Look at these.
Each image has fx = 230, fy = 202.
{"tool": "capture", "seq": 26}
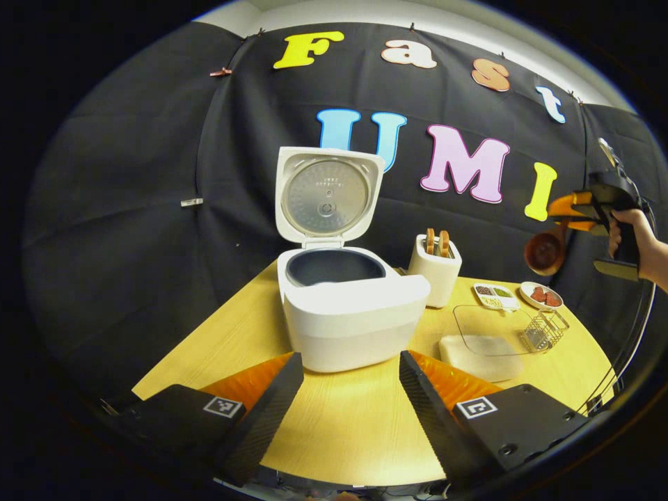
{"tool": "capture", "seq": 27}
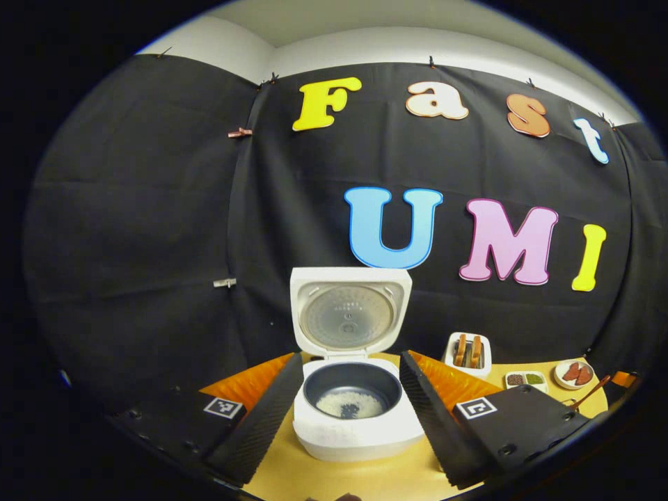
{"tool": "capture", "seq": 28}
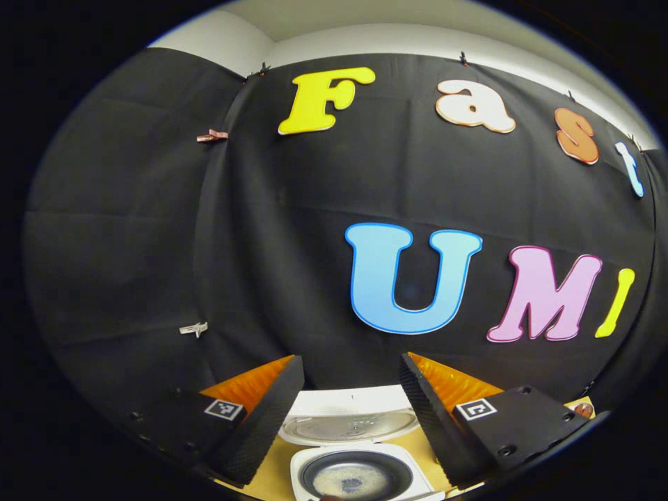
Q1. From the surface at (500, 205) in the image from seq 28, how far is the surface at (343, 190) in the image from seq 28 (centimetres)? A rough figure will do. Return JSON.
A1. {"value_cm": 40}

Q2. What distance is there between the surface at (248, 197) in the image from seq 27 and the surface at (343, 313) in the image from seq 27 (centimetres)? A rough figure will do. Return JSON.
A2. {"value_cm": 67}

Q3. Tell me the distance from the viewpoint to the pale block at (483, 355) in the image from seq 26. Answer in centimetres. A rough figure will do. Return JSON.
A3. {"value_cm": 32}

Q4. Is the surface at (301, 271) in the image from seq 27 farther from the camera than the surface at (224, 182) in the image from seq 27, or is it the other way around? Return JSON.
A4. {"value": "surface at (224, 182) in the image from seq 27"}

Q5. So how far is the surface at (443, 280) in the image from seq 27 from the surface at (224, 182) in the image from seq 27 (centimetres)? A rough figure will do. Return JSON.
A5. {"value_cm": 93}

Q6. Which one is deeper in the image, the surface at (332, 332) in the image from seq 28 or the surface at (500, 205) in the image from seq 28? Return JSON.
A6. {"value": "surface at (332, 332) in the image from seq 28"}

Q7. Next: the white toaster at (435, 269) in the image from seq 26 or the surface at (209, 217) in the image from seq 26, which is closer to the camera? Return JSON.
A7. {"value": "white toaster at (435, 269) in the image from seq 26"}

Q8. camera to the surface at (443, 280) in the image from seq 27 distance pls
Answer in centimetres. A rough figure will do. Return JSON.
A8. {"value_cm": 65}

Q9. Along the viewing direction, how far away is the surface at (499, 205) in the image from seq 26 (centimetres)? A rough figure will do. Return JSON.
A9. {"value_cm": 67}

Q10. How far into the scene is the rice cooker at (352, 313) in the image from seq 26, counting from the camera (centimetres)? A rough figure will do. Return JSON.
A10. {"value_cm": 28}

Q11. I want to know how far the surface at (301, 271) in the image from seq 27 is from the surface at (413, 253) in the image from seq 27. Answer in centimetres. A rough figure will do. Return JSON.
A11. {"value_cm": 41}

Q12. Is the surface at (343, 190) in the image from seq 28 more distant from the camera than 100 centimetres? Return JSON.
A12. {"value": false}

